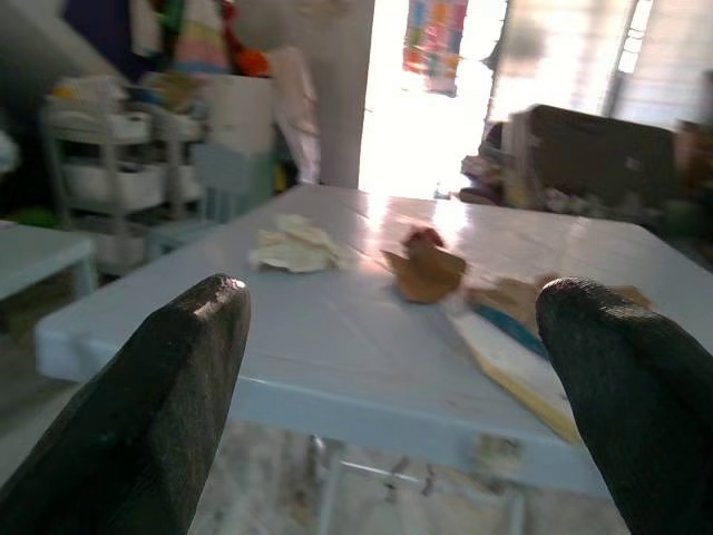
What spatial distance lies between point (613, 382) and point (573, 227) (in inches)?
37.26

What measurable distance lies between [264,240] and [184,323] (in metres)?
0.523

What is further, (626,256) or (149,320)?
(626,256)

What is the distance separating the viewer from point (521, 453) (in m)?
0.300

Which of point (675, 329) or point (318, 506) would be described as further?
point (318, 506)

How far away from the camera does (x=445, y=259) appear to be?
529mm

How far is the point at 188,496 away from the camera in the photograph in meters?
0.071

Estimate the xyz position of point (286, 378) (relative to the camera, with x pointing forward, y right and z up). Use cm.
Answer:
(34.3, -5.0, -8.7)

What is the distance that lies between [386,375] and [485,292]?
172mm

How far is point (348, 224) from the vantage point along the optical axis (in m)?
0.794

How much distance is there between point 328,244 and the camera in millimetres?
575

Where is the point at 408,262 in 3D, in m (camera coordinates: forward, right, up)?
(0.561, 0.068, 0.001)

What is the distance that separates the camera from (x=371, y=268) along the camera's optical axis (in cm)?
58.1

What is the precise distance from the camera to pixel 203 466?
77mm

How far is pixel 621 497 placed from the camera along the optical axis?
3.01 inches

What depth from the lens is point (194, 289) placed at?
90mm

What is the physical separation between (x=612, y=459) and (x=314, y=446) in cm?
129.8

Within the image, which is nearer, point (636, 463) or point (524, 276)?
point (636, 463)

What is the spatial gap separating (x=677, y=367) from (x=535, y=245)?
0.791 m

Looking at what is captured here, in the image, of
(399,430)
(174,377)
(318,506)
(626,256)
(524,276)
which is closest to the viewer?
(174,377)

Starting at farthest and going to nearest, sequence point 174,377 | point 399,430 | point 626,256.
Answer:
1. point 626,256
2. point 399,430
3. point 174,377

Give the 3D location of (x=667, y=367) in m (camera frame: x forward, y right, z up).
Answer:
(0.066, 0.046, -0.015)

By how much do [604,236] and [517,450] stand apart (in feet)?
2.399
